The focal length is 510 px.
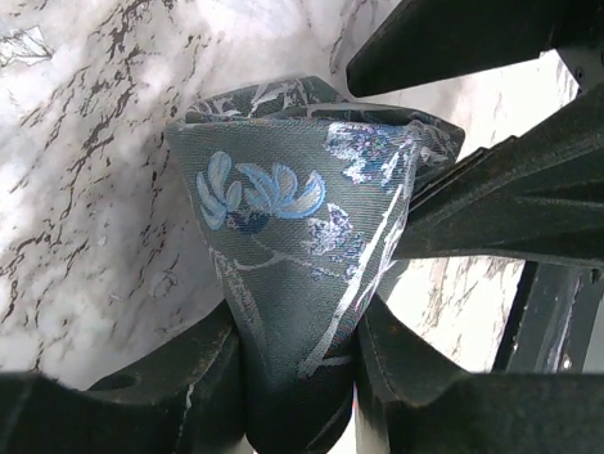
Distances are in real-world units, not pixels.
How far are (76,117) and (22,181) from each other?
0.067 feet

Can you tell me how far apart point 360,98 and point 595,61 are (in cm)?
8.3

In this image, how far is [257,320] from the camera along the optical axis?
0.323ft

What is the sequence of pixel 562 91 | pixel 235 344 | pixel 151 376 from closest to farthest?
pixel 151 376, pixel 235 344, pixel 562 91

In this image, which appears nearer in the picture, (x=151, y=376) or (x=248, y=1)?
(x=151, y=376)

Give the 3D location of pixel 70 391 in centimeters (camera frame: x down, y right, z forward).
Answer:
(1.4, -1.9, 4.3)

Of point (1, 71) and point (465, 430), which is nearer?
point (465, 430)

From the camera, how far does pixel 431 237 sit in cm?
13.0

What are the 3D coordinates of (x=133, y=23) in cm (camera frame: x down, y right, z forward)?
(-5.4, -4.5, 13.6)

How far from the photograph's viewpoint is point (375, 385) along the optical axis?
72 mm

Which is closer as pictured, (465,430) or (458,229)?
(465,430)

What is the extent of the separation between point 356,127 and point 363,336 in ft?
0.132

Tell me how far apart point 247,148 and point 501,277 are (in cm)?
23.7

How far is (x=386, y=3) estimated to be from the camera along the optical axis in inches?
7.98

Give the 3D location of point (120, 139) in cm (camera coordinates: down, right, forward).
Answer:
(-2.3, -4.8, 13.7)

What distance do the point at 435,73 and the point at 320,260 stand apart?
11.1 cm

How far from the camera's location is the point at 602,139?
9.7 cm

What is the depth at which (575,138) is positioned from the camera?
0.101 meters

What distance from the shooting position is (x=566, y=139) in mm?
102

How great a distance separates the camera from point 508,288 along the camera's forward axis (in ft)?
0.972

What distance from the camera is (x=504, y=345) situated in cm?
30.7

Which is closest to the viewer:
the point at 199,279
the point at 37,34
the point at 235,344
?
the point at 235,344
